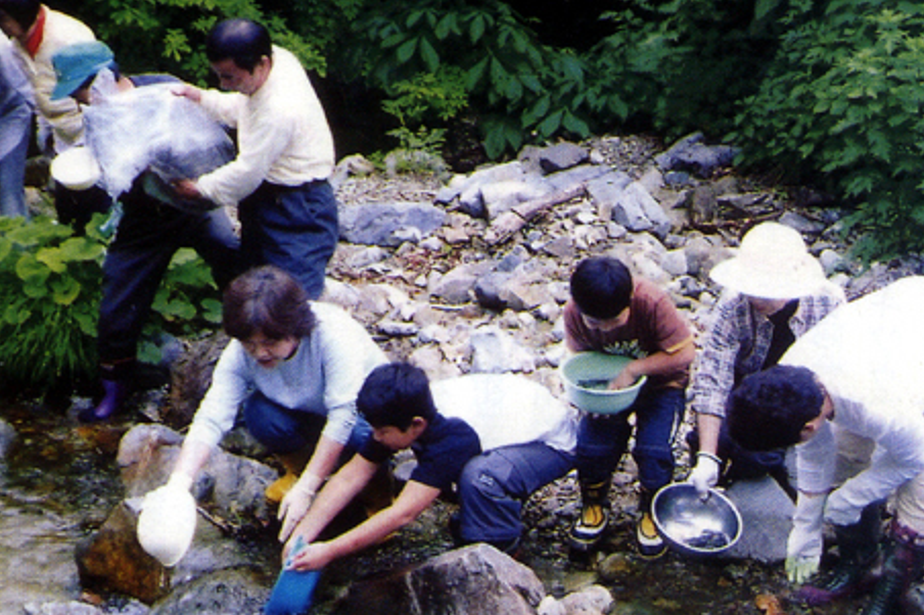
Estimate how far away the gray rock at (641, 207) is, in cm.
615.6
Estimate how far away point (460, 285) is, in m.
5.602
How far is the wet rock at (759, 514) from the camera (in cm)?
393.2
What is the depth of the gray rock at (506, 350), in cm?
492.2
